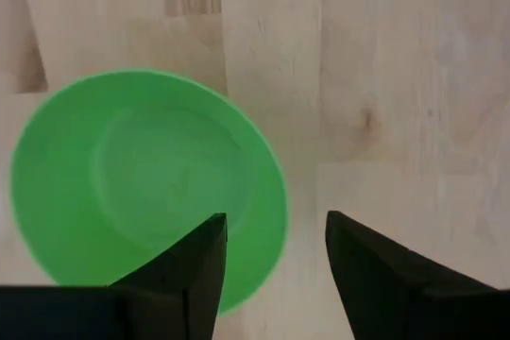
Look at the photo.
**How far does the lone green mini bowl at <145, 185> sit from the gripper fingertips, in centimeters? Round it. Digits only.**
9

